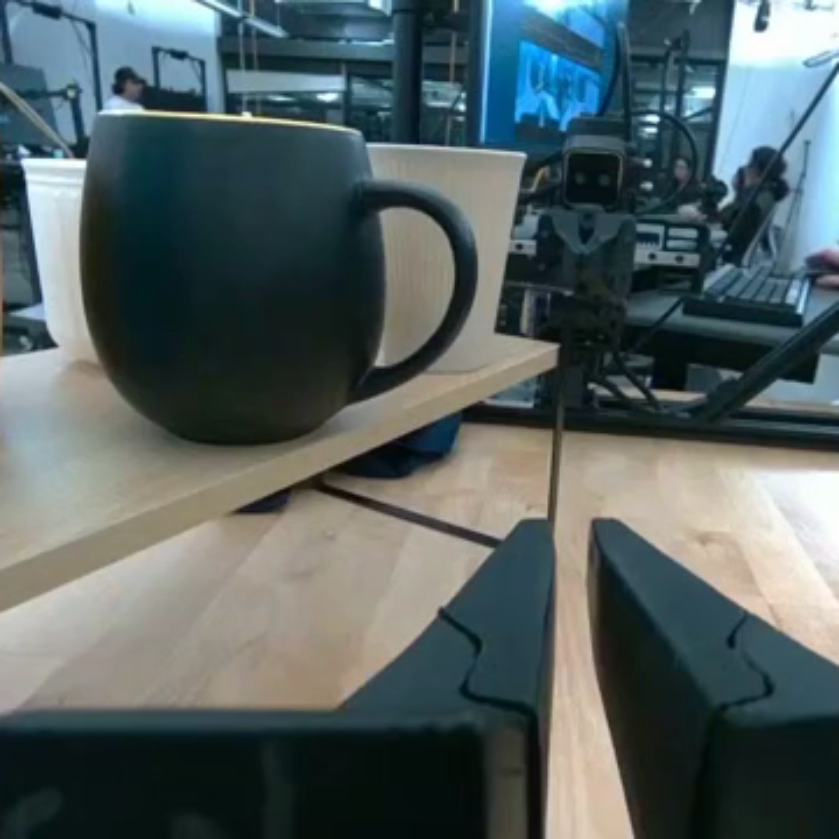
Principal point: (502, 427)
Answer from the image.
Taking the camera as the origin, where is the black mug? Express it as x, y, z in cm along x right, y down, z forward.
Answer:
(-7.9, -6.8, 22.4)
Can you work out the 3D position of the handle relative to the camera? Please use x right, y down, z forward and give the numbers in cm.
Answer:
(-3.9, -7.9, 25.4)
